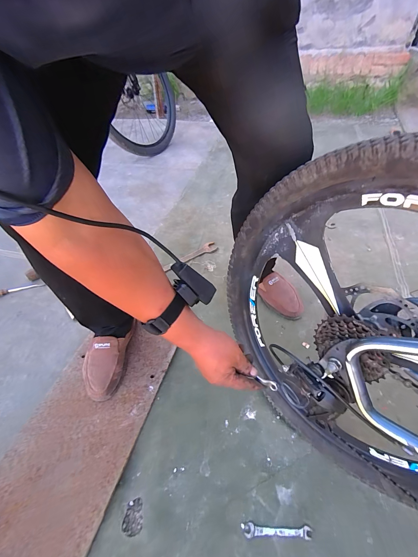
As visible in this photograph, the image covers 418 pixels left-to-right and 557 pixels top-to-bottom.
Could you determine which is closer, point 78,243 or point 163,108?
point 78,243

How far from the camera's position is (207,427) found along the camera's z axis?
1.792ft

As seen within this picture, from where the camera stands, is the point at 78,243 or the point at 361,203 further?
the point at 361,203

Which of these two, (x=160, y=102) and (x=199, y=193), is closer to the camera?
(x=199, y=193)

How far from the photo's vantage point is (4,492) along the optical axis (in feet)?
1.575

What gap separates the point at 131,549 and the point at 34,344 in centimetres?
55.2

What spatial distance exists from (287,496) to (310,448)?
0.096 metres

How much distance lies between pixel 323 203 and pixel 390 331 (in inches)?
8.75

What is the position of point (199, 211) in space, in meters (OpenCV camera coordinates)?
(-0.040, -0.298, 1.159)

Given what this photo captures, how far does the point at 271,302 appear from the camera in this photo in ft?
2.427

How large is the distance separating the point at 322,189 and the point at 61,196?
313 mm

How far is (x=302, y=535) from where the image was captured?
411 mm

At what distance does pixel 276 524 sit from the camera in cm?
42.6

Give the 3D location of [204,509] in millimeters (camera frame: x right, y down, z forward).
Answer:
(-8, 427, 451)

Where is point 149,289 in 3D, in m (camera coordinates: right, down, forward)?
(-0.073, 0.015, 0.315)

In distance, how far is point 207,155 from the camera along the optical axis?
157.2cm

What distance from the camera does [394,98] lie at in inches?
78.07

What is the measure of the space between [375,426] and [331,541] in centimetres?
27.5

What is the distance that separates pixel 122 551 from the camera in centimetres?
41.9

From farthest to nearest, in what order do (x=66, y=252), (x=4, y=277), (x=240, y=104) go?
(x=4, y=277) → (x=240, y=104) → (x=66, y=252)

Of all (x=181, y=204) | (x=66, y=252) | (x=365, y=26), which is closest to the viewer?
(x=66, y=252)

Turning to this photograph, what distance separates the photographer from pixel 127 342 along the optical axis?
0.645 m

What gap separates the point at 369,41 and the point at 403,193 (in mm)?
2623
